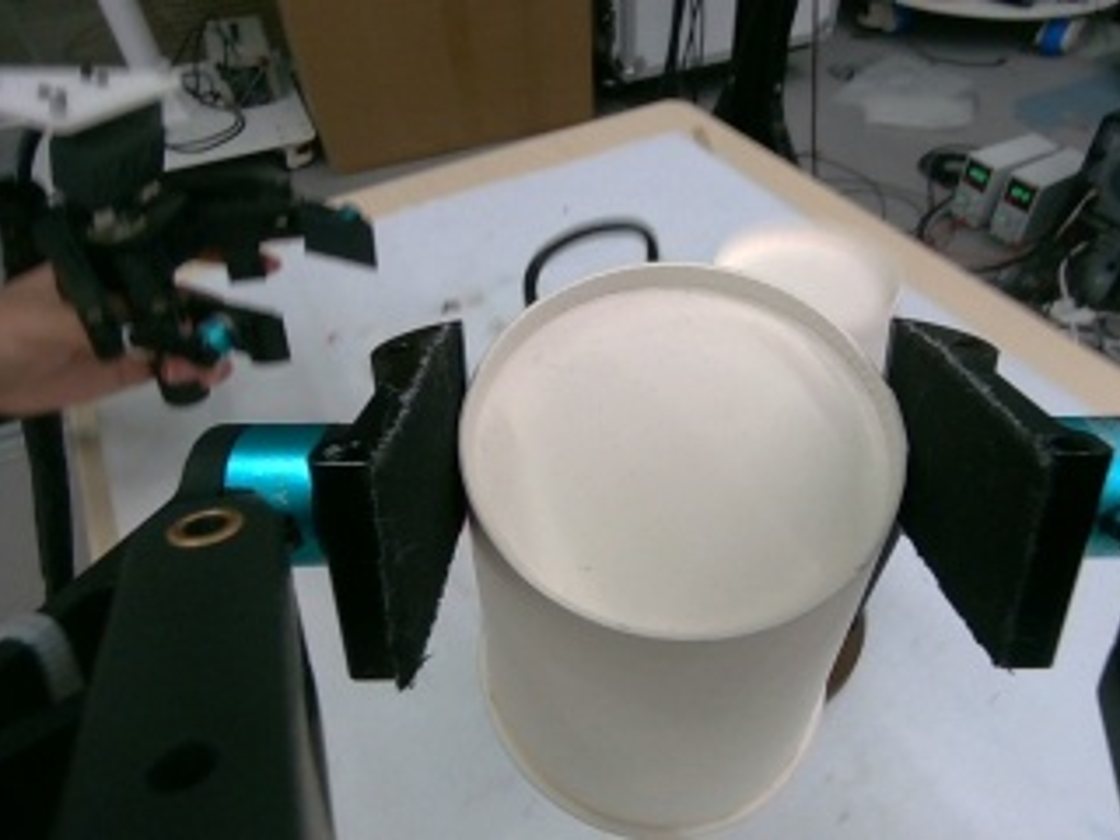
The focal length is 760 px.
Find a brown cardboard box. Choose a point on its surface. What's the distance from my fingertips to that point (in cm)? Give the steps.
Where the fingertips would meet: at (675, 463), depth ≈ 11.2 cm
Brown cardboard box: at (432, 78), depth ≈ 192.7 cm
Ahead = object depth - fingertip depth = 192.7 - 11.2 = 181.5 cm
Right of the fingertips ≈ -47.4 cm
Down from the fingertips ≈ -87.2 cm
Distance = √(ahead² + right² + down²) = √(181.5² + (-47.4)² + (-87.2)²) = 206.9 cm
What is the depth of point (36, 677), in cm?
6.5
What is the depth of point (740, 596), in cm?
8.4
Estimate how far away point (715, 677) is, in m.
0.088
